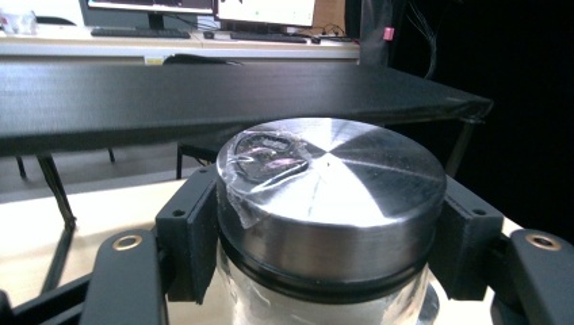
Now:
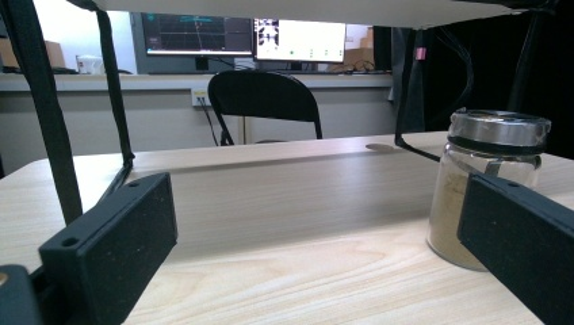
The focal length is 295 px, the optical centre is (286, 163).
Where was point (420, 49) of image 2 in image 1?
[388, 29]
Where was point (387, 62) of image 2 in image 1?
[357, 31]
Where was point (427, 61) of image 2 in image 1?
[394, 41]
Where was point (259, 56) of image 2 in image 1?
[221, 15]
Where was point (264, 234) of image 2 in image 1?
out of view
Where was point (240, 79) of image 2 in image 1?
[198, 63]
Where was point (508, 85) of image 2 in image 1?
[465, 76]
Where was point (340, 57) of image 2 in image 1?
[309, 21]
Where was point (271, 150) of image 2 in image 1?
hidden
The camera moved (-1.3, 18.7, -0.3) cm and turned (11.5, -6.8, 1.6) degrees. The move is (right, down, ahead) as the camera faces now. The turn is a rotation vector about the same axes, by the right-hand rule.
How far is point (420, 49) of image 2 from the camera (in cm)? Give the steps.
Same point in image 1: (388, 29)
Lens distortion: small
Without the rotation = (388, 29) rotated by (-11.5, 6.8, -1.6) degrees = (417, 88)
Parallax in y = 88 - 49 = 39 px
Pixels from centre = 88 - 163 = -75 px
Depth = (focal length × move down - pixels from centre × move ahead) / parallax = (295 × 18.7 - (-75) × (-0.3)) / 39 = (5516.5 - 22.5) / 39 = 5494 / 39 = 140.9 cm
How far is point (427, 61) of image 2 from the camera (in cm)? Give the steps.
Same point in image 1: (394, 41)
Lens distortion: small
Without the rotation = (394, 41) rotated by (-11.5, 6.8, -1.6) degrees = (425, 98)
Parallax in y = 98 - 61 = 37 px
Pixels from centre = 98 - 163 = -65 px
Depth = (focal length × move down - pixels from centre × move ahead) / parallax = (295 × 18.7 - (-65) × (-0.3)) / 37 = (5516.5 - 19.5) / 37 = 5497 / 37 = 148.6 cm
